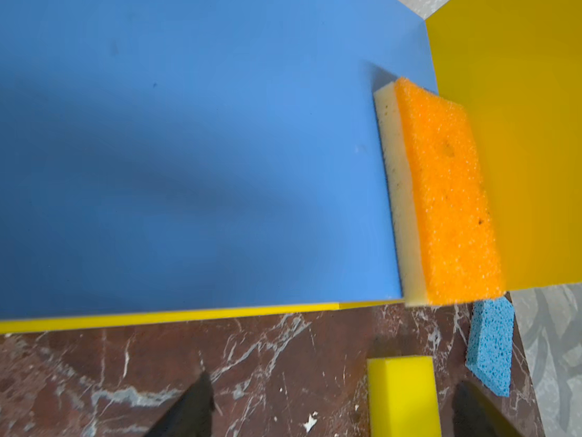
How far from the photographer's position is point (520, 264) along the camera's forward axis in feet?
0.629

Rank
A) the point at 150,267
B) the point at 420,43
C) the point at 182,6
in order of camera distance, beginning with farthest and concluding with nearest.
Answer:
the point at 420,43, the point at 182,6, the point at 150,267

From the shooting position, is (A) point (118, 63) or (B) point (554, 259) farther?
(B) point (554, 259)

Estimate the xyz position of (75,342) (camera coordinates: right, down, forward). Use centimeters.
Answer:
(-12.4, 6.7, 22.6)

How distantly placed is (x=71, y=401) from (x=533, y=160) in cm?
29.3

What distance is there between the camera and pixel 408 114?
0.183 meters

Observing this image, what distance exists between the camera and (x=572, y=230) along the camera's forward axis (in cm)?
17.1

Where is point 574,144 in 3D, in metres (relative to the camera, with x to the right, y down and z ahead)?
(0.153, -0.037, 0.172)

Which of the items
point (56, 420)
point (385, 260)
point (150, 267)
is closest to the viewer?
point (150, 267)

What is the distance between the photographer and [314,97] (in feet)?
0.575

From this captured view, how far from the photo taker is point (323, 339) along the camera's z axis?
0.321 metres

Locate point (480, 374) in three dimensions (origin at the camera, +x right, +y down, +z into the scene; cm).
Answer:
(23.6, 18.0, 42.2)

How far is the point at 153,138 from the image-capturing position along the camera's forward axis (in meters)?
0.128

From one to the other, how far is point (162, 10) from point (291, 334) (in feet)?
0.784

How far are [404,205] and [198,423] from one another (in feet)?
0.429

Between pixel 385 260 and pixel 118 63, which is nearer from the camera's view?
pixel 118 63

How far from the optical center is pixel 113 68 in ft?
0.412

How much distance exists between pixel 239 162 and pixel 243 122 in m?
0.017

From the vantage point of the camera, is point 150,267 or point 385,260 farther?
point 385,260

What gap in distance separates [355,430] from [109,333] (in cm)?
21.6

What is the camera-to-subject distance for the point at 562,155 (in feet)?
0.580

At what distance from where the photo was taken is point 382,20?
22.8cm

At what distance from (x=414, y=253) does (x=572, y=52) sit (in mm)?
139
